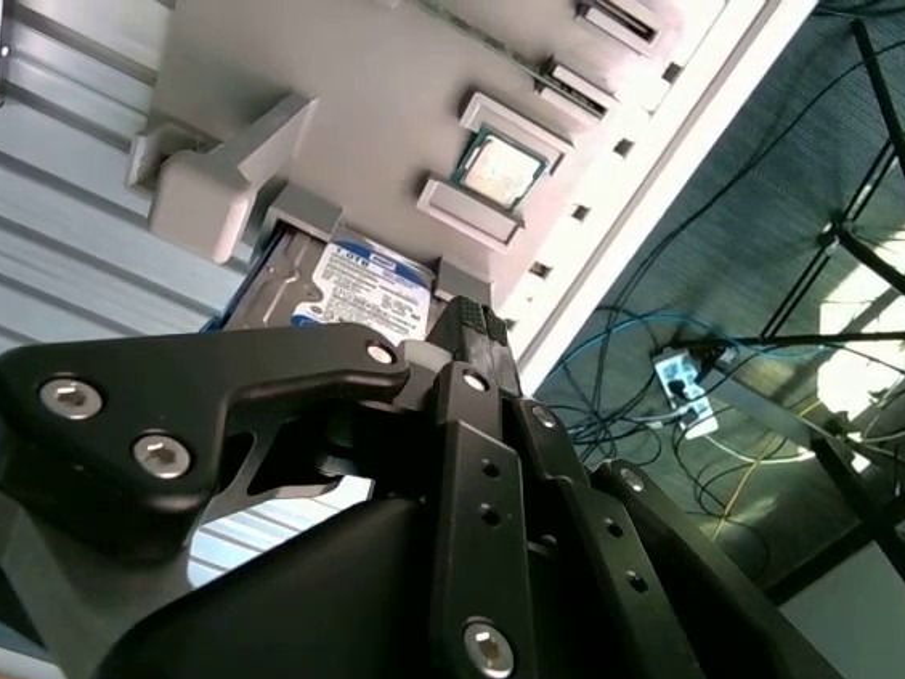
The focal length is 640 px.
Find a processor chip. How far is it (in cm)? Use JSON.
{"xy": [499, 169], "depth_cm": 32.4}
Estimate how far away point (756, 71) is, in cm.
30.6
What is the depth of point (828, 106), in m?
1.066
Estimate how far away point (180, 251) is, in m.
0.378
